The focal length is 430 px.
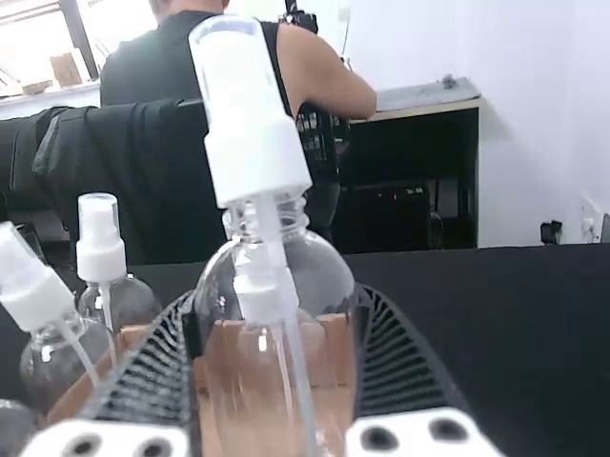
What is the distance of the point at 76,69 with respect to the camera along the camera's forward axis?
1.961m

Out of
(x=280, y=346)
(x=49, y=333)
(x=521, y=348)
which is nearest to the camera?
(x=280, y=346)

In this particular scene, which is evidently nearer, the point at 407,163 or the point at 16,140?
the point at 16,140

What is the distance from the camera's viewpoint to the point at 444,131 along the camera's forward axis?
1493 mm

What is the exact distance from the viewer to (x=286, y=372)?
0.113 meters

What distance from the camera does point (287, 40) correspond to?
0.819 m

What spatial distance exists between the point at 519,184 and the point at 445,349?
4.715ft

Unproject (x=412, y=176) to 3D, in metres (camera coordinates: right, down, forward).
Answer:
(0.407, -0.173, 1.559)

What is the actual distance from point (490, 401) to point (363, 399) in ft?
0.623

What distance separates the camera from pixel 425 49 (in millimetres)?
1621

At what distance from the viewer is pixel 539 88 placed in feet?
4.498

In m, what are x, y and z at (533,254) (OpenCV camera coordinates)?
(0.194, 0.025, 0.359)

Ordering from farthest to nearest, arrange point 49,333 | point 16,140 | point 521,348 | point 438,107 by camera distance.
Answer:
point 438,107 → point 16,140 → point 521,348 → point 49,333

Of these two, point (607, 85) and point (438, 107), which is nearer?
point (607, 85)

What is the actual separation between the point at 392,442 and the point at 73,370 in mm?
156

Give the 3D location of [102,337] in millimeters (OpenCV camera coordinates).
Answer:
(-88, 50, 194)

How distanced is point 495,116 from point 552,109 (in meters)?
0.187

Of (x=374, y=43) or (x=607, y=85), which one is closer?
(x=607, y=85)

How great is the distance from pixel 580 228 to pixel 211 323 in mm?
1496

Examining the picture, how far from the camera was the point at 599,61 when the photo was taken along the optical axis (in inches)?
40.94

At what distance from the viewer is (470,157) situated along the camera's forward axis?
1536mm

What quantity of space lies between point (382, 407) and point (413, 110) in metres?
1.465

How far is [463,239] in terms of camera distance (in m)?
1.648
